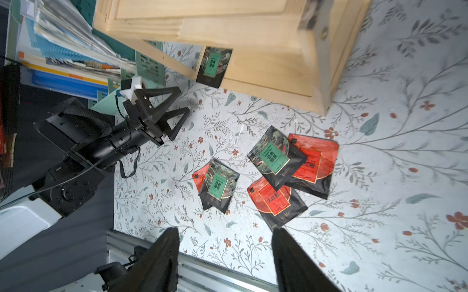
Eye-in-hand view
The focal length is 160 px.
Query: How far past the fingertips, in the pointing direction, is the green tea bag @ (218, 186)? Answer in meters. Answer in a sentence.
Result: I'd say 0.231 meters.
Query: lateral offset of the green tea bag @ (218, 186) from the end effector's fingertips. Answer in meters. Tell me briefly.
Result: About 0.022 meters to the left, I think.
